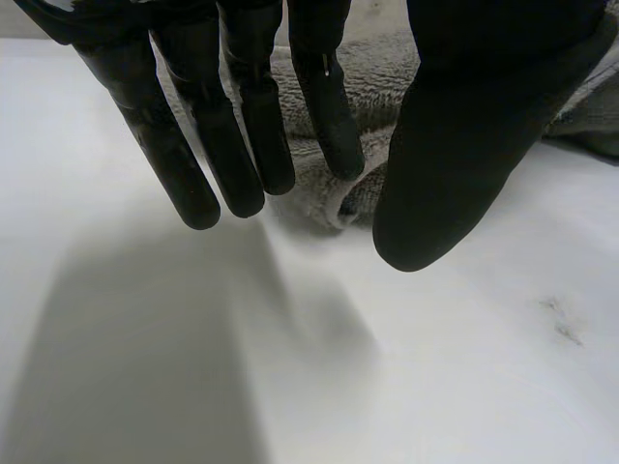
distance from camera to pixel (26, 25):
560 mm
